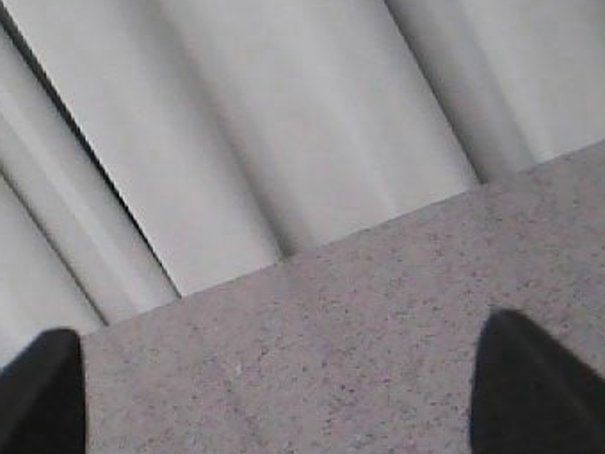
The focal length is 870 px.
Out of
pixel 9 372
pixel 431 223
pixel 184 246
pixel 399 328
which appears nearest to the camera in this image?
pixel 9 372

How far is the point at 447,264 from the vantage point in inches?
23.18

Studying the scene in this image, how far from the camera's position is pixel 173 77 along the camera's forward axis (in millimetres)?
665

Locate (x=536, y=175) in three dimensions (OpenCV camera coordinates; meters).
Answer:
(0.171, -0.038, 0.641)

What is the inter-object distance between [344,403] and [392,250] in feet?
0.535

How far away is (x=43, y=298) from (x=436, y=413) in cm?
41.4

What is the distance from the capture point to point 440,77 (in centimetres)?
65.5

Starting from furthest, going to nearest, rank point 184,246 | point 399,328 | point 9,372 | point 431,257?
point 184,246 → point 431,257 → point 399,328 → point 9,372

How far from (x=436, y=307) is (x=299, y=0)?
238 millimetres

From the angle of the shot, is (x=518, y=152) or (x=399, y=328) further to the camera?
(x=518, y=152)

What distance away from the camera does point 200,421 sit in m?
0.563

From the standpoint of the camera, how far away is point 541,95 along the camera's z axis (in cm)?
63.5

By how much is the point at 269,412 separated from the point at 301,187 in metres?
0.230

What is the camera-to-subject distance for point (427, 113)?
652mm

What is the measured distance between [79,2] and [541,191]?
1.190 ft

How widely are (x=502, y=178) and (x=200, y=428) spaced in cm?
28.8

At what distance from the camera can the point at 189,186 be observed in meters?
0.692

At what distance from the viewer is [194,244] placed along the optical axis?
2.349ft

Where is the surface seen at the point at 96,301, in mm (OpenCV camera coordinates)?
(-179, 65, 764)

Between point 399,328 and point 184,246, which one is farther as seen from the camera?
point 184,246

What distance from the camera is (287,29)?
64.0 centimetres

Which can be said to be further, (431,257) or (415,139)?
(415,139)

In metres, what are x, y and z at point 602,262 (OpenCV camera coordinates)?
(0.172, 0.020, 0.511)
